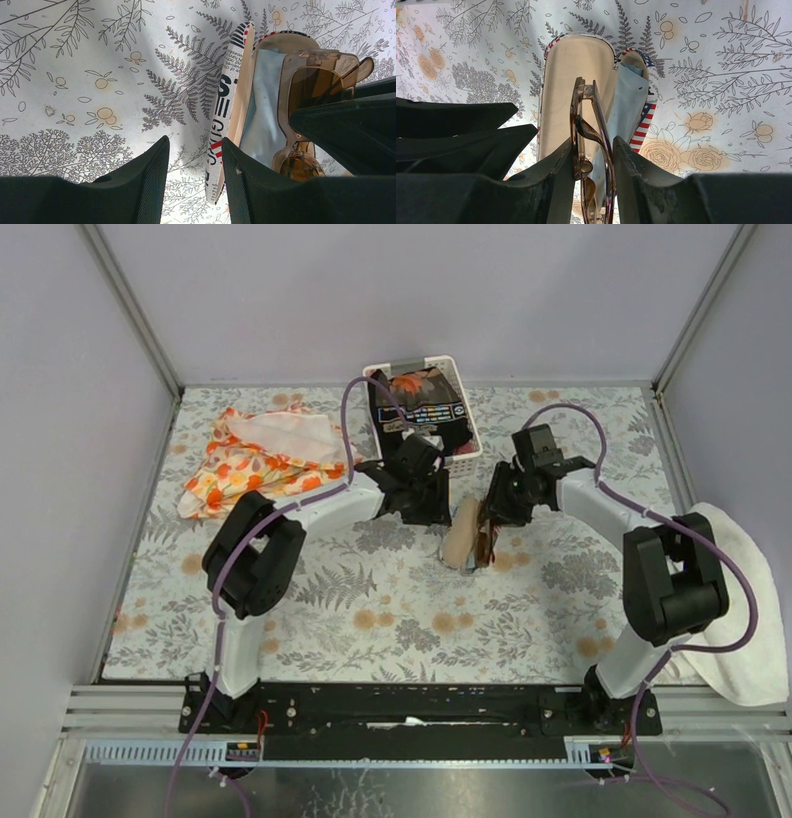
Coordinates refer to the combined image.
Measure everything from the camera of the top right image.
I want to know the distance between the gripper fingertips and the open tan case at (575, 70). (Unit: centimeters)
5.6
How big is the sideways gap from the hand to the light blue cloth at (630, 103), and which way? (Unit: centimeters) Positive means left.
-2.4
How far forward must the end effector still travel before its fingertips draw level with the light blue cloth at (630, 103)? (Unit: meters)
0.013
